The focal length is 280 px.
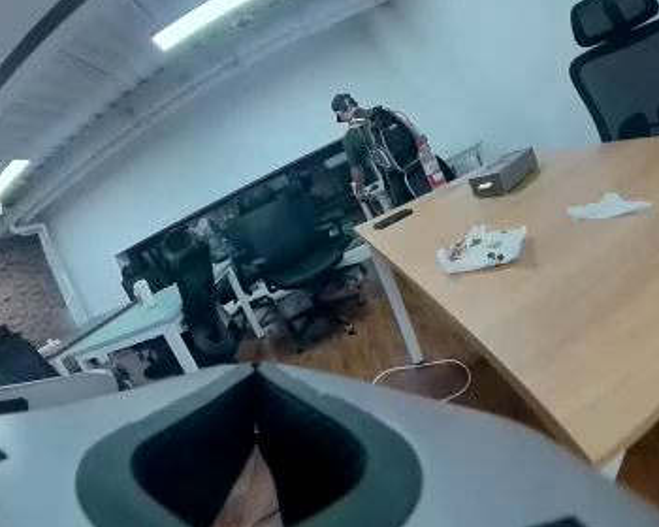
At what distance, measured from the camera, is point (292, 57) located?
2723 millimetres

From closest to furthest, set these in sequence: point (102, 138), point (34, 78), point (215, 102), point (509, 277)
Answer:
1. point (509, 277)
2. point (34, 78)
3. point (102, 138)
4. point (215, 102)

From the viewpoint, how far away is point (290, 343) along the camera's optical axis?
2.16 m

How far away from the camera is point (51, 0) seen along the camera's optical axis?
662 mm

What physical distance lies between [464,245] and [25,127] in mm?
3664

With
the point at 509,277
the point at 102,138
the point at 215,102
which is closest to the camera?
the point at 509,277

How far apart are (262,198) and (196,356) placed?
1.33 metres

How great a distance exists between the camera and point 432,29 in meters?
2.03

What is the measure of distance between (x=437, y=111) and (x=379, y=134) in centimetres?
135.1

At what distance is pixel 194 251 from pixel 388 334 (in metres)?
1.27

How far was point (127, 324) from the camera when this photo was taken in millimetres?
1361

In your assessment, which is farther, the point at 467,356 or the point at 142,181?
the point at 142,181

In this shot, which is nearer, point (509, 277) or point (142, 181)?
point (509, 277)

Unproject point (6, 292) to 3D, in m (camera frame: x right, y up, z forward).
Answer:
(-3.972, -0.541, 2.151)

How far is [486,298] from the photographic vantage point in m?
0.42

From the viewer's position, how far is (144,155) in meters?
2.82

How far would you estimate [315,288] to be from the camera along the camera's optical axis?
2287 mm

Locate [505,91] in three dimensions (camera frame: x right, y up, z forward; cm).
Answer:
(133.6, 116.6, 177.2)

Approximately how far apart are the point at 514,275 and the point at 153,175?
3.62 m

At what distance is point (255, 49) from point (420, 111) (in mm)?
1820

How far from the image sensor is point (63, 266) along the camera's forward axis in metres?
3.02

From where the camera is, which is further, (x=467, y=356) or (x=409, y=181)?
(x=409, y=181)

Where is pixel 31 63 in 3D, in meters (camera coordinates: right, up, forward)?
(-1.869, 1.299, 0.901)
